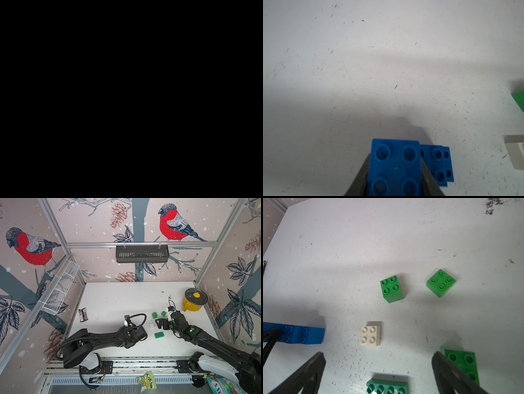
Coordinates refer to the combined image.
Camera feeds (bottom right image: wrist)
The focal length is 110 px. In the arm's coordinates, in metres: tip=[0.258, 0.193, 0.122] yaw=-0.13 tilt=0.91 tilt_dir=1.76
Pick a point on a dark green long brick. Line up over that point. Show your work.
Dark green long brick: pixel (386, 386)
Going straight down, the gripper lands at: (403, 349)
Gap right in the image: about -0.025 m
Gap up in the image: about -0.047 m
Image right, in the arm's axes = (cos(yaw), sin(yaw)) = (cos(-0.13), sin(-0.13)) = (0.992, -0.130)
Image up, in the arm's axes = (-sin(yaw), cos(yaw)) = (0.130, 0.992)
Move = gap right * image right + gap up * image up = -0.025 * (0.992, -0.130) + (-0.047) * (0.130, 0.992) = (-0.031, -0.043) m
Target = tip + move = (0.258, 0.193) + (-0.031, -0.043) = (0.227, 0.150) m
Length of the move = sqrt((-0.031)^2 + (-0.043)^2) = 0.053 m
Lined up before the move (within 0.02 m)? 0.053 >= 0.02, so no
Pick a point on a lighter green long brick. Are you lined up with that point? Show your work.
Lighter green long brick: pixel (463, 362)
Going straight down, the gripper lands at: (403, 349)
Gap right in the image: about 0.076 m
Gap up in the image: about -0.008 m
Image right, in the arm's axes = (cos(yaw), sin(yaw)) = (cos(-0.13), sin(-0.13)) = (0.992, -0.130)
Image up, in the arm's axes = (-sin(yaw), cos(yaw)) = (0.130, 0.992)
Move = gap right * image right + gap up * image up = 0.076 * (0.992, -0.130) + (-0.008) * (0.130, 0.992) = (0.074, -0.018) m
Target = tip + move = (0.258, 0.193) + (0.074, -0.018) = (0.332, 0.175) m
Length of the move = sqrt(0.074^2 + (-0.018)^2) = 0.076 m
Lined up (within 0.02 m)? 0.076 >= 0.02, so no
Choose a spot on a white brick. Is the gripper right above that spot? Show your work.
White brick: pixel (370, 336)
Going straight down, the gripper lands at: (403, 349)
Gap right in the image: about -0.053 m
Gap up in the image: about 0.021 m
Image right, in the arm's axes = (cos(yaw), sin(yaw)) = (cos(-0.13), sin(-0.13)) = (0.992, -0.130)
Image up, in the arm's axes = (-sin(yaw), cos(yaw)) = (0.130, 0.992)
Move = gap right * image right + gap up * image up = -0.053 * (0.992, -0.130) + 0.021 * (0.130, 0.992) = (-0.050, 0.028) m
Target = tip + move = (0.258, 0.193) + (-0.050, 0.028) = (0.208, 0.221) m
Length of the move = sqrt((-0.050)^2 + 0.028^2) = 0.057 m
Lined up (within 0.02 m)? 0.057 >= 0.02, so no
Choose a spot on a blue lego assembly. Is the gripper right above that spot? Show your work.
Blue lego assembly: pixel (299, 335)
Going straight down, the gripper lands at: (403, 349)
Gap right in the image: about -0.193 m
Gap up in the image: about 0.022 m
Image right, in the arm's axes = (cos(yaw), sin(yaw)) = (cos(-0.13), sin(-0.13)) = (0.992, -0.130)
Image up, in the arm's axes = (-sin(yaw), cos(yaw)) = (0.130, 0.992)
Move = gap right * image right + gap up * image up = -0.193 * (0.992, -0.130) + 0.022 * (0.130, 0.992) = (-0.189, 0.047) m
Target = tip + move = (0.258, 0.193) + (-0.189, 0.047) = (0.069, 0.240) m
Length of the move = sqrt((-0.189)^2 + 0.047^2) = 0.195 m
Lined up (within 0.02 m)? 0.195 >= 0.02, so no
